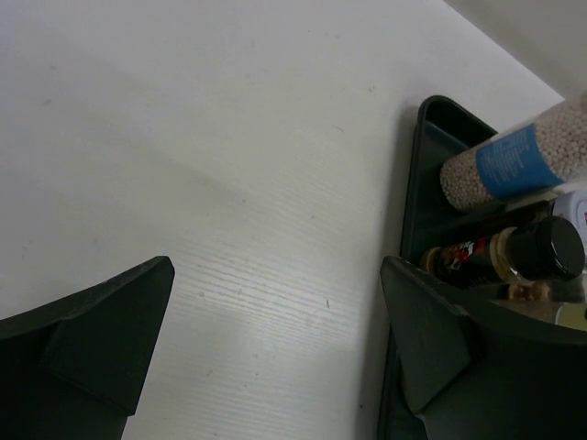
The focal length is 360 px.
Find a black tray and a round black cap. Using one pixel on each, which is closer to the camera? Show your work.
Black tray: pixel (447, 130), depth ~ 37.1 cm
Round black cap: pixel (545, 249), depth ~ 21.5 cm
Comparison: 21.5 < 37.1
Answer: round black cap
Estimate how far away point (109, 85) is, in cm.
22.7
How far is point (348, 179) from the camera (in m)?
0.30
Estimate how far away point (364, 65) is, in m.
0.34
